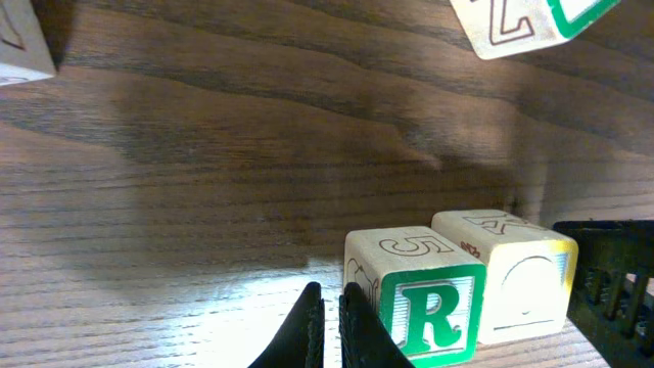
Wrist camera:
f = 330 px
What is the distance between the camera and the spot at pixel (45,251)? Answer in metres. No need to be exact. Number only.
0.09
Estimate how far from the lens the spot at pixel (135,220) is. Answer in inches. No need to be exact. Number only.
4
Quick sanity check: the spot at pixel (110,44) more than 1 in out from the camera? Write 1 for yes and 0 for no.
1
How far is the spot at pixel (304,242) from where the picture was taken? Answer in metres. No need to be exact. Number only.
0.11
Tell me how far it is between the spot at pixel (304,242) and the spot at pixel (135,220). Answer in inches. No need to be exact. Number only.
2
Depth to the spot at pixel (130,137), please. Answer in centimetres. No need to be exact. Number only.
9
